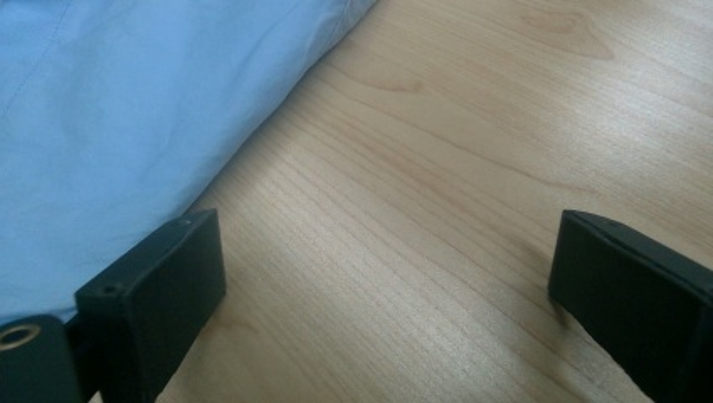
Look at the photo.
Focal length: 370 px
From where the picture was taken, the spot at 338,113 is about 5.0 inches away.
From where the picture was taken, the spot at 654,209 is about 4.3 inches away.
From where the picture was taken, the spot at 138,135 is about 4.5 inches away.
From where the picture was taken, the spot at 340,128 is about 4.9 inches away.
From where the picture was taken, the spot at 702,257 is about 4.0 inches away.
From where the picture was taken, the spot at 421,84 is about 5.3 inches away.
